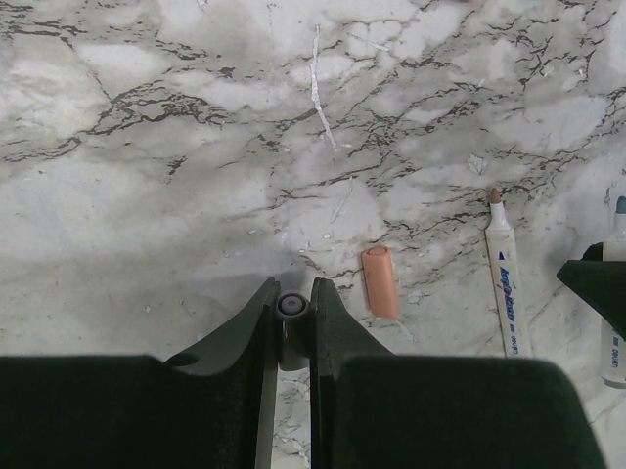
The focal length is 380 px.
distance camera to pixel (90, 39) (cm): 11
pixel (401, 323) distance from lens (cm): 19
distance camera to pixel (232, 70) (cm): 13
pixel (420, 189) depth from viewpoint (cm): 17
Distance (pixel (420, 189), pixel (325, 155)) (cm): 5
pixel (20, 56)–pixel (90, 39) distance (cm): 2
